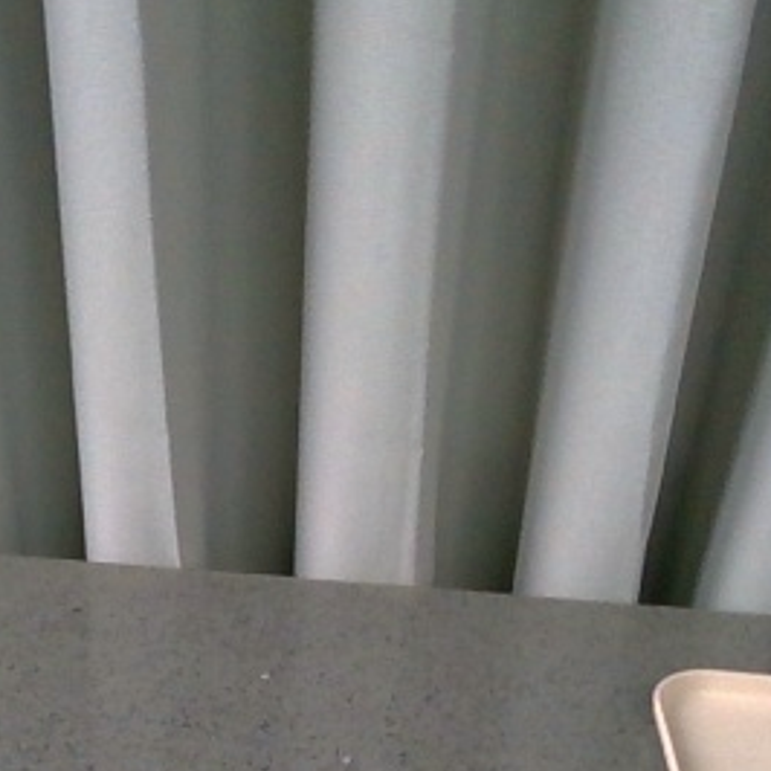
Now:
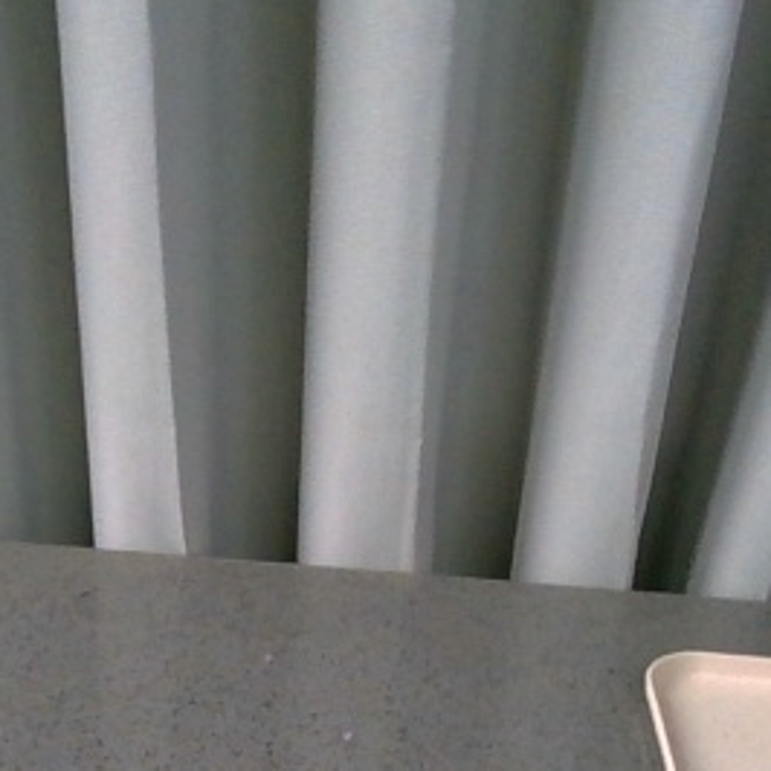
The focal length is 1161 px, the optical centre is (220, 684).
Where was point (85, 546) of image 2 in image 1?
[77, 559]
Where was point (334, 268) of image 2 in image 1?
[332, 274]
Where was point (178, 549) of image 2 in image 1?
[172, 561]
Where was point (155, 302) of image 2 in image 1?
[147, 310]
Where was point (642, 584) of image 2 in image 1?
[648, 596]
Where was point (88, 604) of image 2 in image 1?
[80, 620]
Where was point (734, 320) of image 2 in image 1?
[744, 326]
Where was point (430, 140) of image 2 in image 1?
[431, 143]
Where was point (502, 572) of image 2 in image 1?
[505, 585]
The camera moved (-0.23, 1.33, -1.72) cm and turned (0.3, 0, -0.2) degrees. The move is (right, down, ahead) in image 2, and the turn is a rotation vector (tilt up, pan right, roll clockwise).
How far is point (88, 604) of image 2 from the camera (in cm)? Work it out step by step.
Same point in image 1: (80, 620)
Lens distortion: small
Corrected for the turn = (80, 620) rotated by (-0.3, 0, 0.2) degrees = (80, 626)
Shift in y = 626 - 604 = 22 px
Pixels from centre = 626 - 684 = -58 px
Depth = (focal length × move down - pixels from centre × move ahead) / shift = (1161 × 1.33 - (-58) × (-1.72)) / 22 = (1544.13 - 99.76) / 22 = 1444.37 / 22 = 65.7 cm
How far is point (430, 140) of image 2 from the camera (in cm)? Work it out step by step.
Same point in image 1: (431, 143)
Lens distortion: small
Corrected for the turn = (431, 143) rotated by (-0.3, 0, 0.2) degrees = (432, 151)
Shift in y = 151 - 140 = 11 px
Pixels from centre = 151 - 684 = -533 px
Depth = (focal length × move down - pixels from centre × move ahead) / shift = (1161 × 1.33 - (-533) × (-1.72)) / 11 = (1544.13 - 916.76) / 11 = 627.37 / 11 = 57.0 cm
